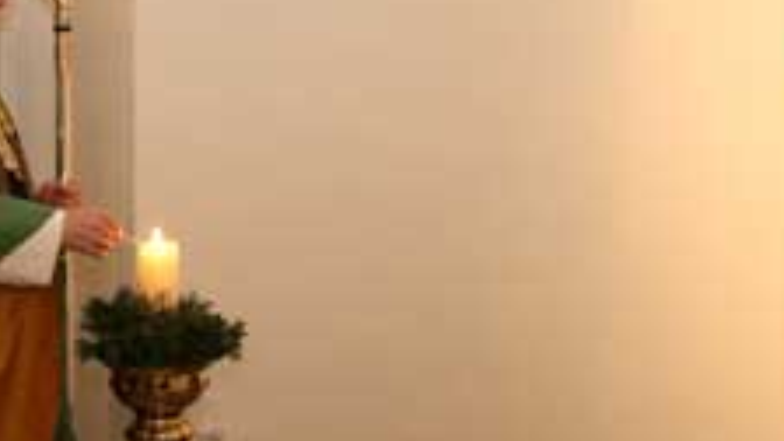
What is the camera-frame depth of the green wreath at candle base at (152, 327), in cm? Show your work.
Opposite edges: (80, 327), (247, 328)
True span across the view ≈ 34.2 cm
Span in the image = sqrt((247 - 80)^2 + (328 - 327)^2) = 167 px
Focal length ≈ 1640 px
Depth = focal length * true span / span in the image = 1640 * 34.2 / 167 = 335.9 cm
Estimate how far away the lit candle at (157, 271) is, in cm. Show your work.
Opposite edges: (157, 227), (157, 302)
True span across the view ≈ 15.5 cm
Span in the image = 302 - 227 = 75 px
Depth = focal length * true span / span in the image = 1640 * 15.5 / 75 = 338.9 cm
